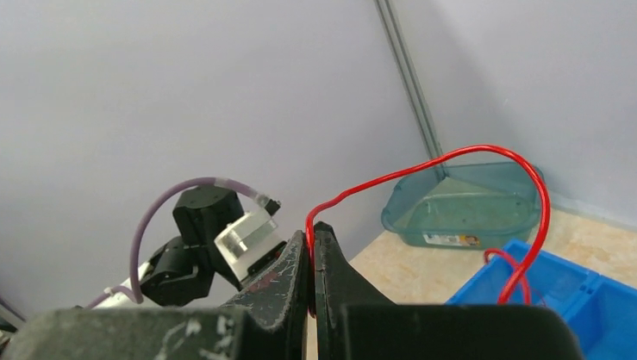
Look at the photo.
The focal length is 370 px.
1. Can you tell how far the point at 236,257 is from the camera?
35.2 centimetres
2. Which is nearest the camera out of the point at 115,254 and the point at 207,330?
the point at 207,330
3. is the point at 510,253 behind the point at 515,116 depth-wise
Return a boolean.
false
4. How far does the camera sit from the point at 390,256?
95.1 centimetres
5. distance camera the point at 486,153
98.1 centimetres
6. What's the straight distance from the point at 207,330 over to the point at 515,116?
92.9 centimetres
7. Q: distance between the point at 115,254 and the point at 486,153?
91.4 centimetres
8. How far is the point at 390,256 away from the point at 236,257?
66.5 centimetres
